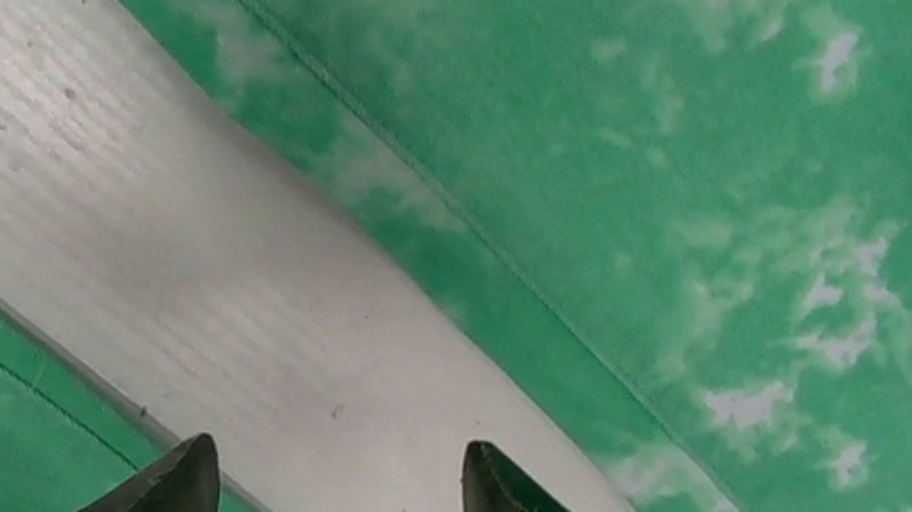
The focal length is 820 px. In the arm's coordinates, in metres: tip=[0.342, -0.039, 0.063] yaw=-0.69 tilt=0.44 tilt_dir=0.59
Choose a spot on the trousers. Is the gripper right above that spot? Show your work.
Trousers: pixel (708, 149)
Where the gripper would land: (319, 347)
Offset right in the picture ≈ 0.085 m
Offset up in the picture ≈ 0.044 m
Picture right, in the arm's axes = (cos(yaw), sin(yaw)) = (cos(-0.69), sin(-0.69)) = (0.771, -0.637)
Picture up, in the arm's axes = (-sin(yaw), cos(yaw)) = (0.637, 0.771)
Move = offset right · picture right + offset up · picture up = 0.085 · (0.771, -0.637) + 0.044 · (0.637, 0.771) = (0.094, -0.020) m
Target = tip + move = (0.342, -0.039) + (0.094, -0.020) = (0.436, -0.059) m
Distance to move = √(0.094² + (-0.020)²) = 0.096 m
Lined up (within 0.02 m)? 0.096 ≥ 0.02, so no
